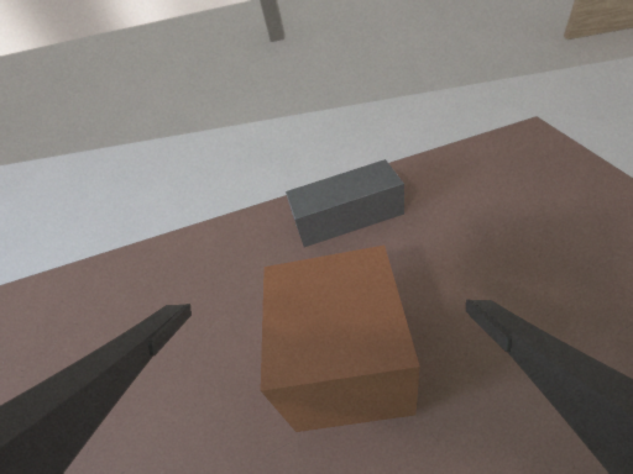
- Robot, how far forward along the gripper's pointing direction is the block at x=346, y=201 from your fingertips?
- 9.0 cm
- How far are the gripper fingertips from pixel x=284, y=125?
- 25.2 cm
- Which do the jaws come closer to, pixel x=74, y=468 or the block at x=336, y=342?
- the block at x=336, y=342
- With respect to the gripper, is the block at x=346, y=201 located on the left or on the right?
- right
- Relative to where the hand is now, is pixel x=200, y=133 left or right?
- left
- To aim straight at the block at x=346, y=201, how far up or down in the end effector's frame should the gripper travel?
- up: 2.9 cm
